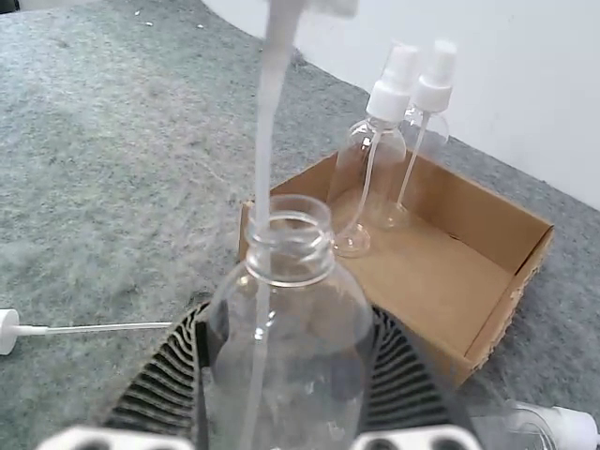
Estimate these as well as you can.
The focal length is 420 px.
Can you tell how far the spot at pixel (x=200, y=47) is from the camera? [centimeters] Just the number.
55.9
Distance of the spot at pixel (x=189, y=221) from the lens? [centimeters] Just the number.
34.8
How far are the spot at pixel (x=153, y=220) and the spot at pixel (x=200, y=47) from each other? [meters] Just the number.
0.317
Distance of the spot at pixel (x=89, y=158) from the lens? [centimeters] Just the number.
38.0
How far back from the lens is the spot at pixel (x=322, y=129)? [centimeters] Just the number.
49.4
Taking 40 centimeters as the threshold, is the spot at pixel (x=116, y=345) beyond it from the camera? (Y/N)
N
